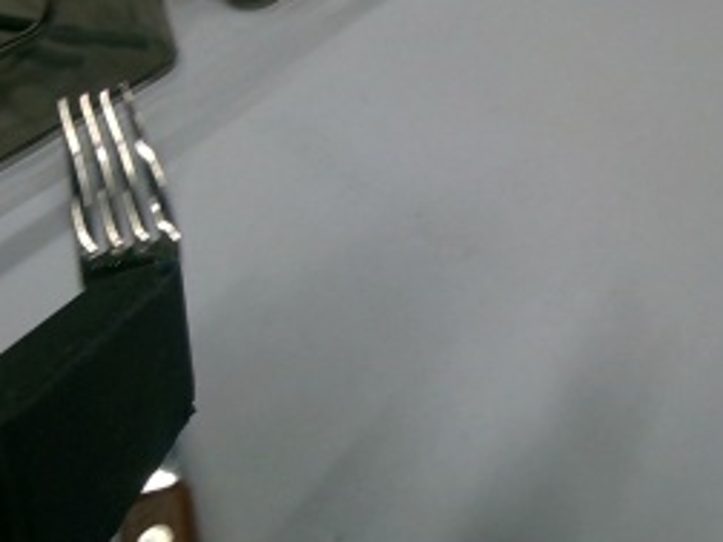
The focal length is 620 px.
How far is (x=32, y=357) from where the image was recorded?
69 millimetres

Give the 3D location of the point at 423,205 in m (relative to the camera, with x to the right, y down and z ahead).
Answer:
(0.018, -0.019, 0.174)

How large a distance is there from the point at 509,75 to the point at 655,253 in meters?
0.08

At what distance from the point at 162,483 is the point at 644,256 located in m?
0.13

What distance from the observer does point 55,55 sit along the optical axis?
17.2 centimetres

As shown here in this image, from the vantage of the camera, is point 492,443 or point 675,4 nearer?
point 492,443

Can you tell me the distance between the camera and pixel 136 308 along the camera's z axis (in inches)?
3.12

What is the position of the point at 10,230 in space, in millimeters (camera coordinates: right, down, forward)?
(-90, -11, 169)

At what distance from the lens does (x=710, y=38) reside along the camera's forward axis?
21.7 cm

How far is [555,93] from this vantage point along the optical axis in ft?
0.66

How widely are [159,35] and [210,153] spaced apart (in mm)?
44

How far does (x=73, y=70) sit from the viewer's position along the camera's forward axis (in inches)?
7.05

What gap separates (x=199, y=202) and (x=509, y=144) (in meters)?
0.09

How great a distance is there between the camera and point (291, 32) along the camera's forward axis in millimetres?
216

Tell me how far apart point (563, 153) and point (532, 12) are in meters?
0.07

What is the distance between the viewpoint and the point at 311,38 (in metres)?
0.21

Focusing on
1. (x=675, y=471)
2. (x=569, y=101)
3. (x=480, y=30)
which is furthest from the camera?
(x=480, y=30)

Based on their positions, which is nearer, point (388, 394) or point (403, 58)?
point (388, 394)

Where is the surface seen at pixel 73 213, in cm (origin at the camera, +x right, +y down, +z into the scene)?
(-7.5, -1.5, 17.0)

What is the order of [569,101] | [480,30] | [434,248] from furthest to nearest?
1. [480,30]
2. [569,101]
3. [434,248]

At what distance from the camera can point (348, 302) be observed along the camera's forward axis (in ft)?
0.51

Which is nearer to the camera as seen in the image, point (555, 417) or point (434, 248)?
point (555, 417)
